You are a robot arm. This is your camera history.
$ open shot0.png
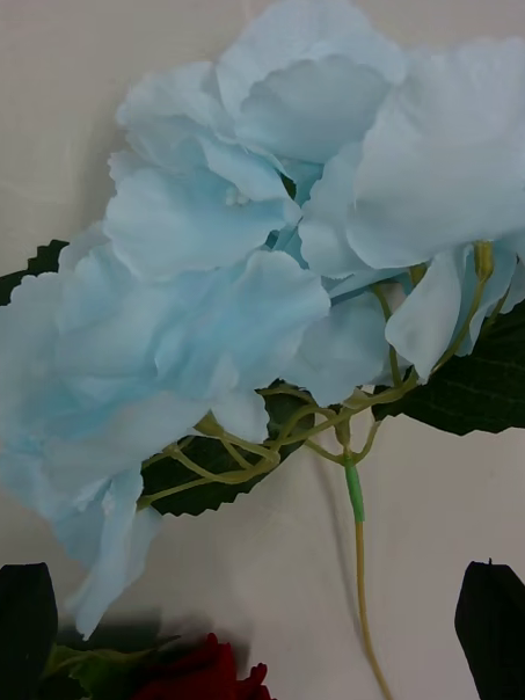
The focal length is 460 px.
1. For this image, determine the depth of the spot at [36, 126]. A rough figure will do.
0.12 metres.
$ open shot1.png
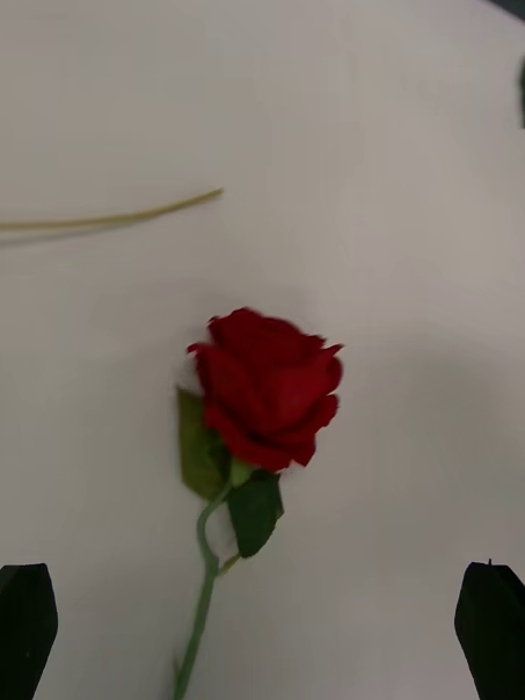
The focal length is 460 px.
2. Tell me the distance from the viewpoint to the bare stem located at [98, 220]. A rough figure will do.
0.24 metres.
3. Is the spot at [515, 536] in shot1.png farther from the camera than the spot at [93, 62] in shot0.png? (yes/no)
Yes.
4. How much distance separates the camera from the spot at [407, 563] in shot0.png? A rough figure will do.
0.20 metres.
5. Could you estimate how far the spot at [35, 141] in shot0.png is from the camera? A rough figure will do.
0.12 metres.
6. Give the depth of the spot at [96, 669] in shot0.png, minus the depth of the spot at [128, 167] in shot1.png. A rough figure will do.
-0.09 metres.
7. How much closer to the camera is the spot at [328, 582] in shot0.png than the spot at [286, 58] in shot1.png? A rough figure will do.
0.12 metres.
